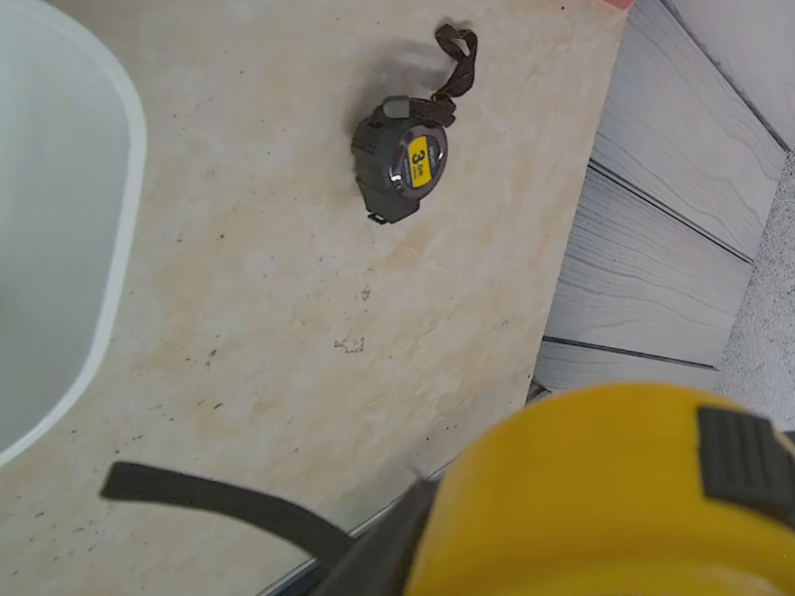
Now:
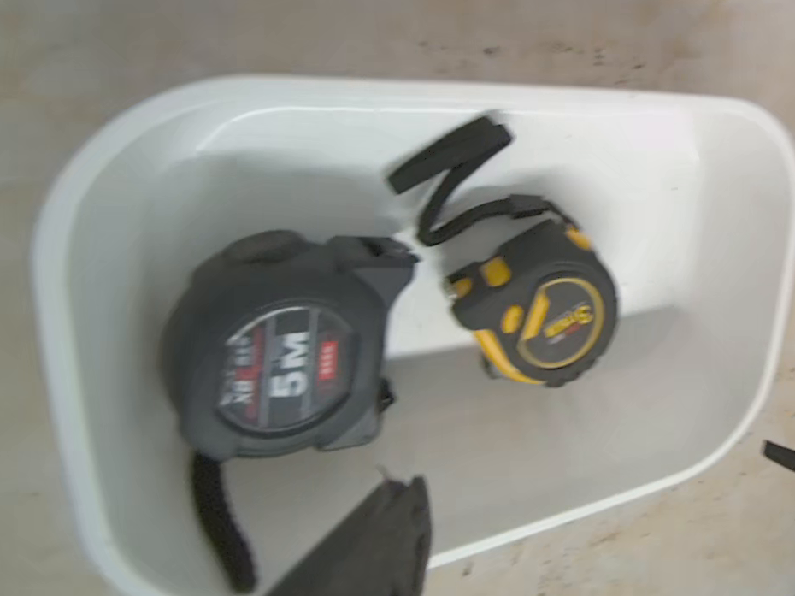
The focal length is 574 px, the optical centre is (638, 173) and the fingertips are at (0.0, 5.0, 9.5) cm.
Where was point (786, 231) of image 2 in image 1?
[122, 183]
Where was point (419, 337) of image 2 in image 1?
out of view
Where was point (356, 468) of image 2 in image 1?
out of view
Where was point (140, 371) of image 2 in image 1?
out of view
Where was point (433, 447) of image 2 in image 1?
out of view
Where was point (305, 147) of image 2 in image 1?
out of view
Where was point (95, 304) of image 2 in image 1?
out of view
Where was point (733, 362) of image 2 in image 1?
[51, 353]
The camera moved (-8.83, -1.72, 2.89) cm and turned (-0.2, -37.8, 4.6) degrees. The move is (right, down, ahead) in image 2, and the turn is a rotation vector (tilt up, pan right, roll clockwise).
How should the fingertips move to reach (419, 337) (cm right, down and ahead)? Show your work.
In image 1: out of view, so can't triangulate
Depth ≈ 25.0 cm
Right of the camera ≈ -9.6 cm
Down from the camera ≈ 6.7 cm
From the fingertips = (right, down, depth) − fingertips = (-9.6, 6.7, 25.0) − (0.0, 5.0, 9.5) = (-9.6, 1.7, 15.5) cm
Between the fingers? no
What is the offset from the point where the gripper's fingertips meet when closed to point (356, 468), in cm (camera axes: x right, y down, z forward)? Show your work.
In image 1: out of view, so can't triangulate
Depth ≈ 23.1 cm
Right of the camera ≈ -11.4 cm
Down from the camera ≈ 11.1 cm
From the fingertips = (right, down, depth) − fingertips = (-11.4, 11.1, 23.1) − (0.0, 5.0, 9.5) = (-11.4, 6.1, 13.6) cm
Between the fingers? no
